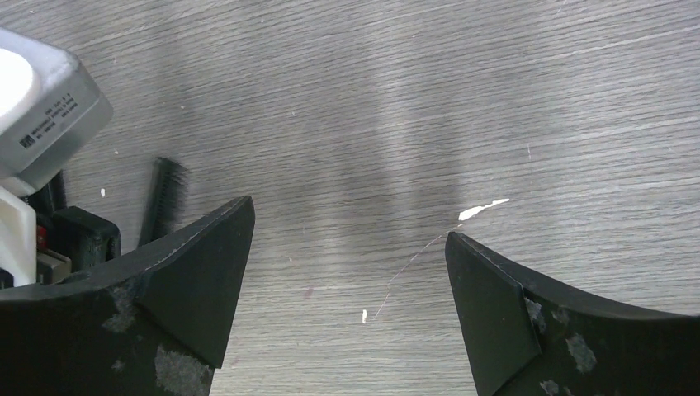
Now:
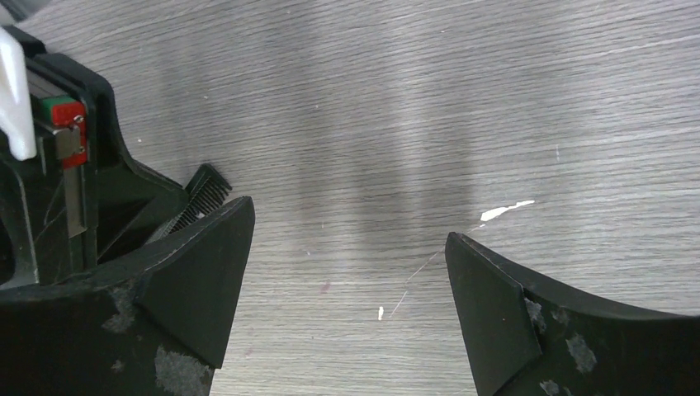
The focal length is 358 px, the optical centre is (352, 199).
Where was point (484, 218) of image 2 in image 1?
[461, 217]
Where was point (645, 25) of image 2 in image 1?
[604, 26]
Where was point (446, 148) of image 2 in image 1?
[422, 150]
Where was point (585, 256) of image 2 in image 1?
[560, 251]
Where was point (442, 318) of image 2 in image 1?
[425, 318]
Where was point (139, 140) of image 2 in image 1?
[115, 152]
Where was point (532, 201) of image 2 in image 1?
[506, 199]
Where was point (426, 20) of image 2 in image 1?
[397, 26]
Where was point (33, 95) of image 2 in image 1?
moved
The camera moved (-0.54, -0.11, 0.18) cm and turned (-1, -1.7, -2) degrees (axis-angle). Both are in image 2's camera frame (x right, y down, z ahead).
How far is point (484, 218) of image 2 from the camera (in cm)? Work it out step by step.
Match in image 1: (461, 217)
Lens distortion: small
With the camera's turn undone = (461, 217) rotated by (1, 1.7, 2) degrees = (472, 215)
Parallax in x = 472 - 484 = -12 px
Pixels from centre = 472 - 352 = 120 px
Depth = (focal length · move right - pixels from centre · move ahead) / parallax = (358 · (-0.54) - 120 · 0.18) / (-12) = (-193.32 - 21.6) / (-12) = -214.92 / (-12) = 17.9 cm
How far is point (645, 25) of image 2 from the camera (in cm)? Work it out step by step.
Match in image 1: (604, 26)
Lens distortion: small
With the camera's turn undone = (604, 26) rotated by (1, 1.7, 2) degrees = (629, 24)
Parallax in x = 629 - 645 = -16 px
Pixels from centre = 629 - 352 = 277 px
Depth = (focal length · move right - pixels from centre · move ahead) / parallax = (358 · (-0.54) - 277 · 0.18) / (-16) = (-193.32 - 49.86) / (-16) = -243.18 / (-16) = 15.2 cm
